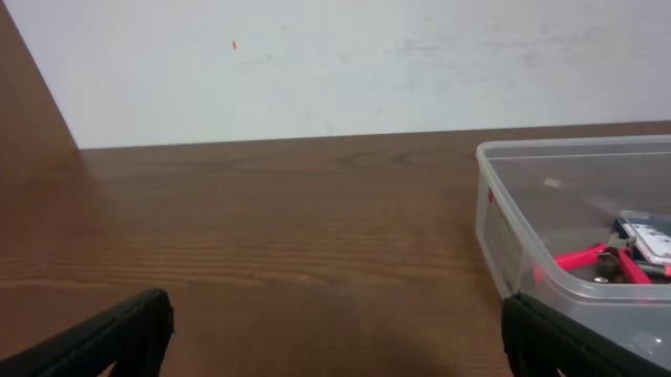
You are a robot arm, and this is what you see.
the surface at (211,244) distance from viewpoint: 385 mm.
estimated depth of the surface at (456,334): 267 mm.
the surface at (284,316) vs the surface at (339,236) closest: The surface at (284,316).
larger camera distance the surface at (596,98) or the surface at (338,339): The surface at (596,98).
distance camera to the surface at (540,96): 565 mm.
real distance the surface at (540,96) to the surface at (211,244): 559 mm.
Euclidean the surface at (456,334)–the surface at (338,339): 94 mm.
